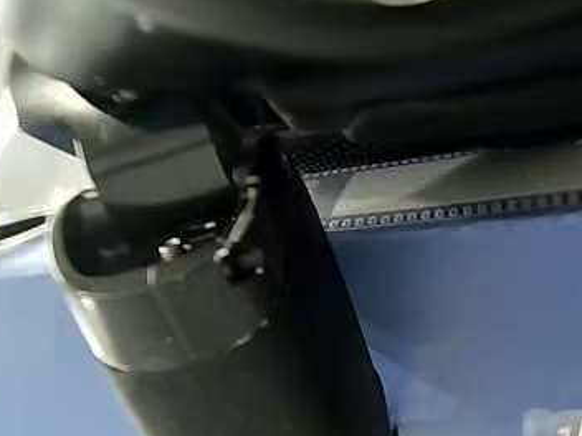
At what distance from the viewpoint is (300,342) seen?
0.059 metres

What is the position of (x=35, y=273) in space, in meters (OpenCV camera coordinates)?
(-0.049, 0.012, 0.106)

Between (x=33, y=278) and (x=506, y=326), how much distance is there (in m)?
0.094

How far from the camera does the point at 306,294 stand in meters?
0.061

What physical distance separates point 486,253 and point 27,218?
97mm

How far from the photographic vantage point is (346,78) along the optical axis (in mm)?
56

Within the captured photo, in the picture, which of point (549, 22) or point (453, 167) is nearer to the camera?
point (549, 22)

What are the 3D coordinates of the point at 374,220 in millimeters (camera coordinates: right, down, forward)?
(15, 0, 92)

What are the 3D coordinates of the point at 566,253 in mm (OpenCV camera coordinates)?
(49, 6, 84)

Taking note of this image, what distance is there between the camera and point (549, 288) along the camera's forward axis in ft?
0.287

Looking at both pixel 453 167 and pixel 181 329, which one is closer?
pixel 181 329

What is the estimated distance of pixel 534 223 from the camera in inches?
3.28

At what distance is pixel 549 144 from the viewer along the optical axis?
9.4 centimetres

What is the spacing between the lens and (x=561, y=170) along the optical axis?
91 mm

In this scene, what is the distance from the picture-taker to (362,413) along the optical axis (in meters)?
0.066

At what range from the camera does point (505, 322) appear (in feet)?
0.304

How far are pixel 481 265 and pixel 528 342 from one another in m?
0.022

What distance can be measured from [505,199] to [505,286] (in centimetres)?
1.6

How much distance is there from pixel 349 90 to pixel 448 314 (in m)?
0.055
